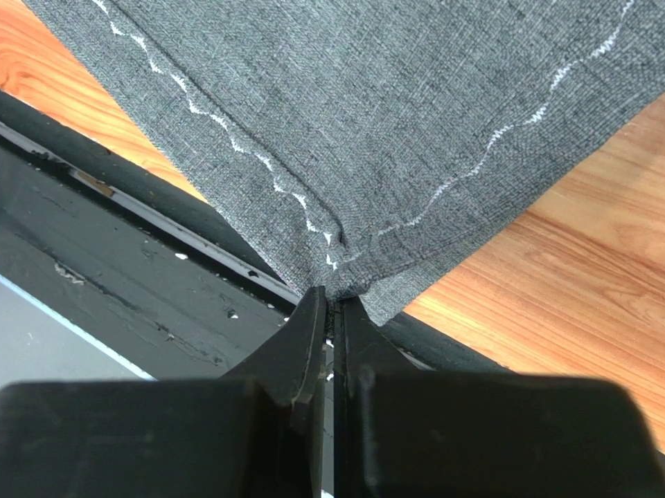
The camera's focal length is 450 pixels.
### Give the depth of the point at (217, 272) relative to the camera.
About 244 millimeters

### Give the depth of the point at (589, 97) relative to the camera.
About 133 millimeters

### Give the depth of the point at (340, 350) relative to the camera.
About 94 millimeters

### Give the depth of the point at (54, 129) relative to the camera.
About 256 millimeters

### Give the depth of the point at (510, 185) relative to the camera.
About 152 millimeters

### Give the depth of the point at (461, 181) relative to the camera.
About 158 millimeters

